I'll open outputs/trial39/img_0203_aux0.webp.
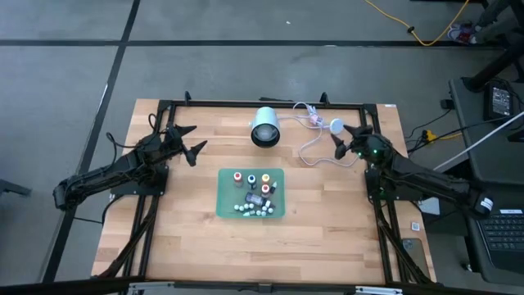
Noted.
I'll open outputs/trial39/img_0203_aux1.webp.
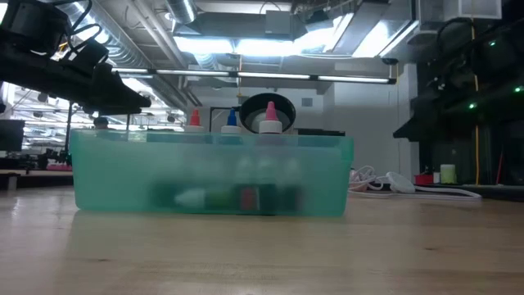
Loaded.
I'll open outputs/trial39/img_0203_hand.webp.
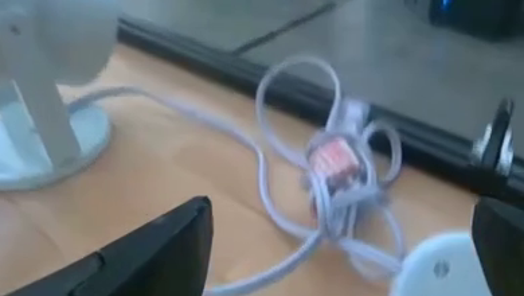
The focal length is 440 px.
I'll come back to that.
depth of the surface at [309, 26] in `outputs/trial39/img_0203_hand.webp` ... 268.1 centimetres
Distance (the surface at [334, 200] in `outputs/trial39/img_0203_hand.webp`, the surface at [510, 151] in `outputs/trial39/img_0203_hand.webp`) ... 14.6 centimetres
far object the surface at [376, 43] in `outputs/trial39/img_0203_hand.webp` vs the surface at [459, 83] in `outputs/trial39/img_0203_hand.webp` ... the surface at [376, 43] in `outputs/trial39/img_0203_hand.webp`
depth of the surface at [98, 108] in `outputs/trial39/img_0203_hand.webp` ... 36.9 centimetres
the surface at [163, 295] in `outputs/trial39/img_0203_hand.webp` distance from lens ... 8.2 centimetres
